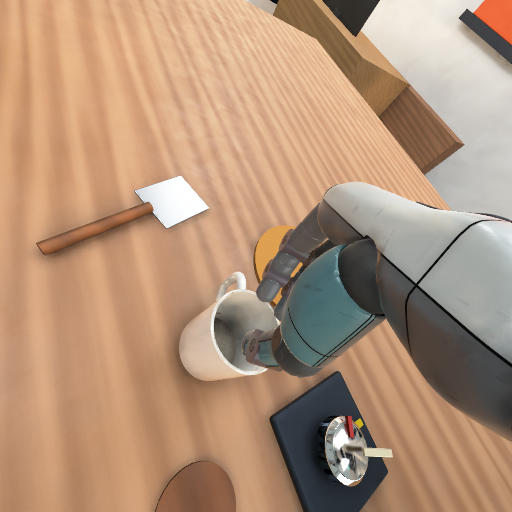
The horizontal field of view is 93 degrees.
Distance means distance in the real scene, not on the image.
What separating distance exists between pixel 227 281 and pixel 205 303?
2.30 inches

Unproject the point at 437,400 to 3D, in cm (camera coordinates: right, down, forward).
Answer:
(34.3, 27.3, 45.6)

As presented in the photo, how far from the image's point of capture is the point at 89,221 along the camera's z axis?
12.64 inches

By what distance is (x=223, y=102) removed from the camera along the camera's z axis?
0.620 meters

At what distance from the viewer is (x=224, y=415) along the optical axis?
0.284 meters

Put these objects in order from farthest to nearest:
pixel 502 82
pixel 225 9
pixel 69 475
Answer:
1. pixel 502 82
2. pixel 225 9
3. pixel 69 475

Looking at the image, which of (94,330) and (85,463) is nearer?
(85,463)

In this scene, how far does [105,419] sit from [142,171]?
344 mm

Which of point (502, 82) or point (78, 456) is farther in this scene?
point (502, 82)

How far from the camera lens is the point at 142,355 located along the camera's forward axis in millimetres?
276

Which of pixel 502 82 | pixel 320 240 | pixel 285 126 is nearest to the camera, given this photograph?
pixel 320 240

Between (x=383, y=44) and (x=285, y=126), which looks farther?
(x=383, y=44)

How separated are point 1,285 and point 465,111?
3.751m

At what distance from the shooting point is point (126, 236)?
334 millimetres

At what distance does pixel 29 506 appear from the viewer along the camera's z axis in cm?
19.2

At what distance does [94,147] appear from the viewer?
380 mm

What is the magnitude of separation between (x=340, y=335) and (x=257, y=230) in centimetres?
36.6

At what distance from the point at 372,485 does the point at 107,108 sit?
70.6 centimetres

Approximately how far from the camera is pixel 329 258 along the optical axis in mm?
100

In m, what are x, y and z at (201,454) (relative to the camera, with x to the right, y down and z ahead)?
(-0.058, 0.211, 0.257)

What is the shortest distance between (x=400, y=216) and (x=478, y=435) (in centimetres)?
63.8

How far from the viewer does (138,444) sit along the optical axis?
0.238 metres

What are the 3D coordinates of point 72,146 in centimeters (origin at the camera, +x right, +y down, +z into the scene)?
(-27.5, -16.4, 36.3)
